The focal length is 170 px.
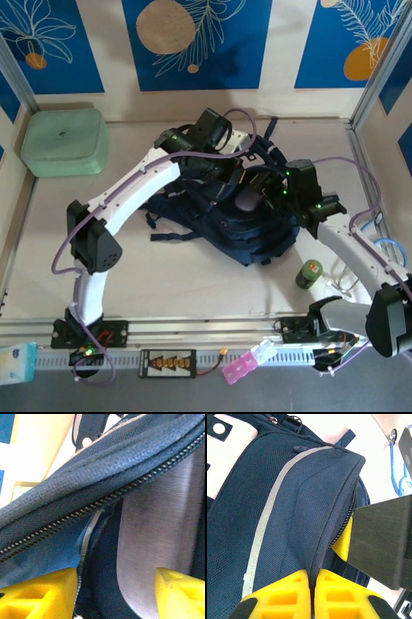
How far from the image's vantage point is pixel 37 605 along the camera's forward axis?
0.192 ft

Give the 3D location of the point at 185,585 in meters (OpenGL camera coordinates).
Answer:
(0.035, -0.029, -0.068)

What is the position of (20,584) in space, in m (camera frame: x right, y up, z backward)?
(-0.035, -0.029, -0.073)

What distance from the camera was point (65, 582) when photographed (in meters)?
0.077

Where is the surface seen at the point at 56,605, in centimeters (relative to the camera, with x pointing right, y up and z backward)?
(-1.8, -3.5, -6.6)

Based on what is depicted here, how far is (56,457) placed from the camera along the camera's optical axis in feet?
1.905

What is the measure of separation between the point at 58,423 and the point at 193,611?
1.827 ft

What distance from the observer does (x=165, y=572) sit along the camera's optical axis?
0.268 ft

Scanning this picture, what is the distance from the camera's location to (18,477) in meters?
0.662

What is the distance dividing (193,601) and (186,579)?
17 millimetres

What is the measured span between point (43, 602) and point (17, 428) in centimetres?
54.4

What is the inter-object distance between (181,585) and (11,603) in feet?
0.216

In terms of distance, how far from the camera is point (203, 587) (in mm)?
67

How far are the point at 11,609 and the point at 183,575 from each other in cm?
7.3

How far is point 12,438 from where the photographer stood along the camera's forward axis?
1.648ft

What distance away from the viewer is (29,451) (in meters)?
0.560

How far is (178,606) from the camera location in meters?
0.060
